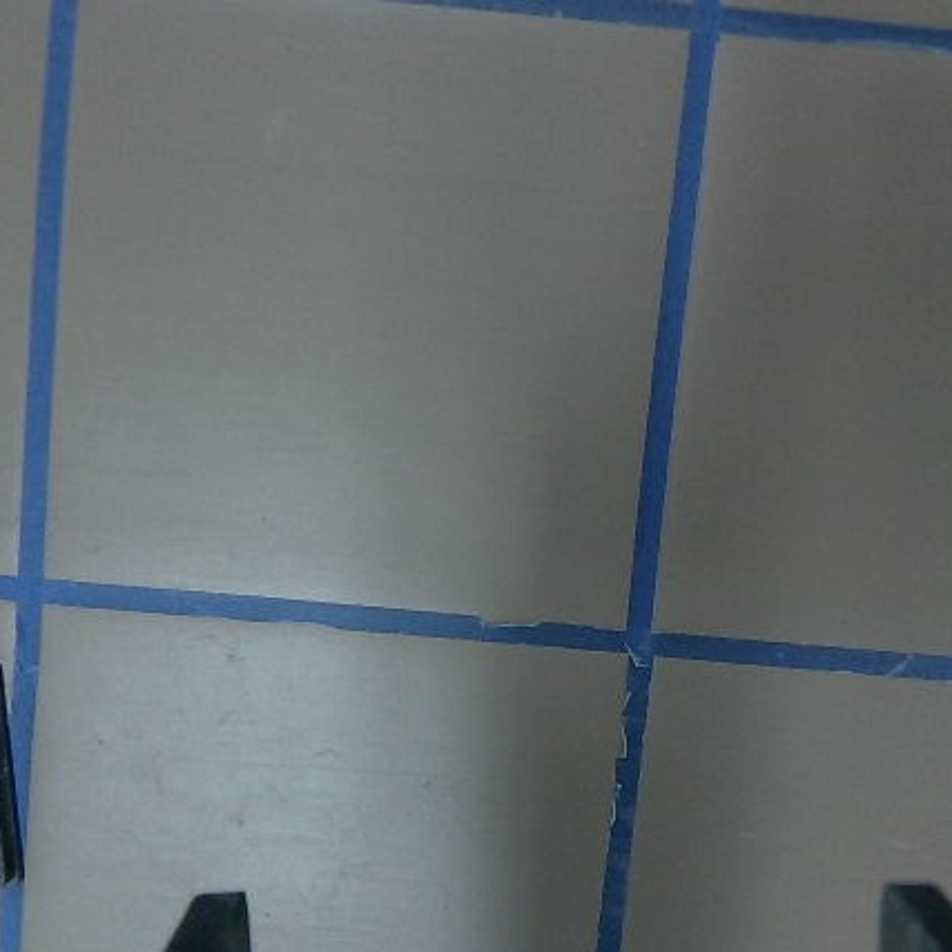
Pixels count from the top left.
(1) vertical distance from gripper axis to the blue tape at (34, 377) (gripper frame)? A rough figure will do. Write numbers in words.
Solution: nine centimetres up
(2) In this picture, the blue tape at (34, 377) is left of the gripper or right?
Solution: left
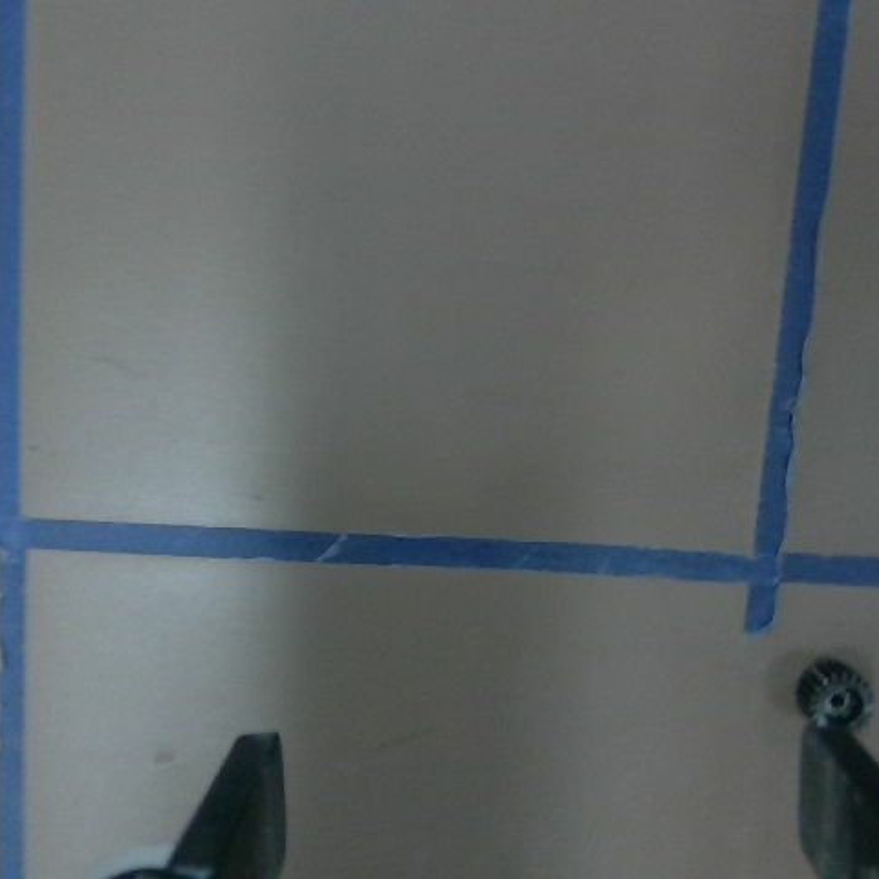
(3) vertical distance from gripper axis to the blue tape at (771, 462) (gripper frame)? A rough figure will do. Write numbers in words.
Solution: four centimetres up
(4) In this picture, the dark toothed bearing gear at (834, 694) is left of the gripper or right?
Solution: right
